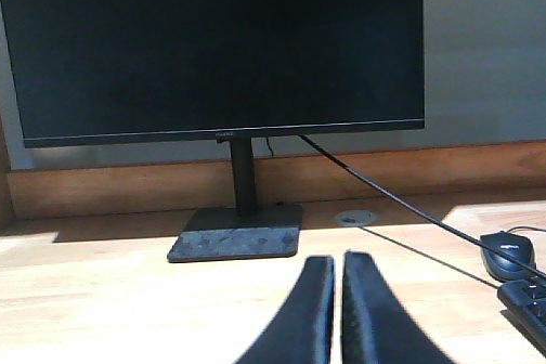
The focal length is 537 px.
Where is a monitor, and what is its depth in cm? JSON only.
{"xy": [206, 26], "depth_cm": 67.6}
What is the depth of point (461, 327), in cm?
54.4
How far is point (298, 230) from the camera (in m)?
0.774
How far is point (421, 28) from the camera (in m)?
0.686
